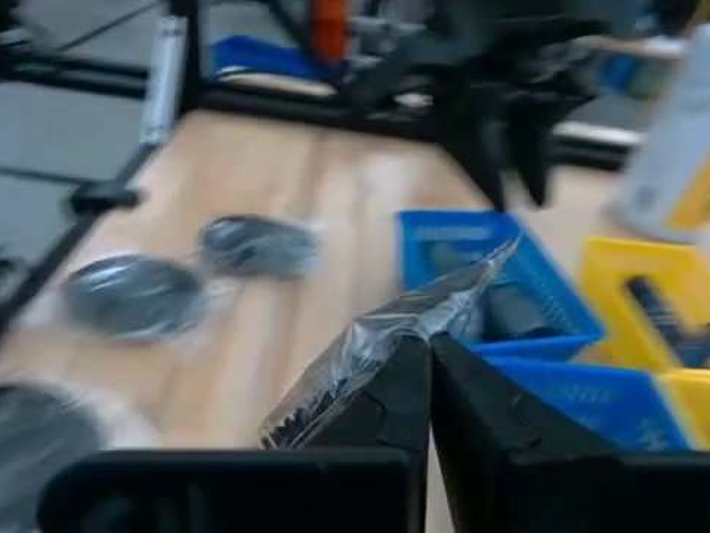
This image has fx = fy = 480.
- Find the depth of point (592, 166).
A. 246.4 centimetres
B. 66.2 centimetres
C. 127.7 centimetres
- B.
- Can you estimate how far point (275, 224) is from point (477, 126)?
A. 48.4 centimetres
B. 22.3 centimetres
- B.
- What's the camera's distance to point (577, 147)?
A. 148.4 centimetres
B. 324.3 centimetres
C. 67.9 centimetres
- C.
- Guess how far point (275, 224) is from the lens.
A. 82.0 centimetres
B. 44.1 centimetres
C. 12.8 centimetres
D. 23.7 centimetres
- B.
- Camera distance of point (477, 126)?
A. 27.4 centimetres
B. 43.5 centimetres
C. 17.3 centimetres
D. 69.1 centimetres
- A.
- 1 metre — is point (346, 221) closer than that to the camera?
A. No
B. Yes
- B.
